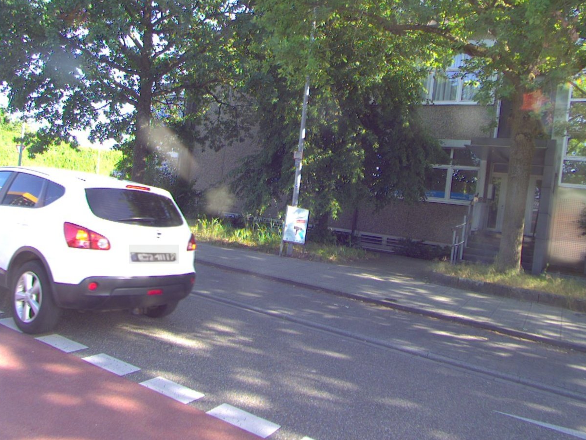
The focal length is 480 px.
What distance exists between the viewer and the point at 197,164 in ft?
82.7

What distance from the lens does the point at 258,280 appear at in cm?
922

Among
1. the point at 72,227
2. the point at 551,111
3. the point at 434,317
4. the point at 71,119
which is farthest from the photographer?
the point at 71,119

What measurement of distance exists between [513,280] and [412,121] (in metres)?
5.70

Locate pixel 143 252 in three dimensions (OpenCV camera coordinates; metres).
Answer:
(-1.41, 0.29, 4.48)

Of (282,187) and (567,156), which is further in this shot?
(567,156)

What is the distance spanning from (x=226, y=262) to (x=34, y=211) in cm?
573

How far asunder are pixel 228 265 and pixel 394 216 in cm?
1156

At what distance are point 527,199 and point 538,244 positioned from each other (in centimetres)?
446

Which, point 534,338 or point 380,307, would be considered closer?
point 534,338

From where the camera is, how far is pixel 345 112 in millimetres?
14261

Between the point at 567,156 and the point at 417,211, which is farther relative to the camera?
the point at 417,211

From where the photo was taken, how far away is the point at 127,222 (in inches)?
175

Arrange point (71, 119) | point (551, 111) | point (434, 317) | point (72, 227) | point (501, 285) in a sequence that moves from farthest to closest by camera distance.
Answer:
point (71, 119) > point (501, 285) > point (434, 317) > point (551, 111) > point (72, 227)

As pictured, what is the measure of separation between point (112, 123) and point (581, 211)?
18067 mm

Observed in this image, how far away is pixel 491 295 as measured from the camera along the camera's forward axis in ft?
32.5

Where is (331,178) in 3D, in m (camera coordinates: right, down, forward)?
(1.11, -1.17, 14.15)

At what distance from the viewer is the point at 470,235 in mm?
16692

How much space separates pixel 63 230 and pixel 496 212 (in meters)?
17.6

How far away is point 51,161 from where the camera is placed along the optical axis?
70865 millimetres

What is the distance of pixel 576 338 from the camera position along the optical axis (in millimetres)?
7324

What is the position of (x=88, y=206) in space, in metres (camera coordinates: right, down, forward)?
(-1.92, -0.12, 4.45)

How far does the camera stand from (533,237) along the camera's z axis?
55.4ft
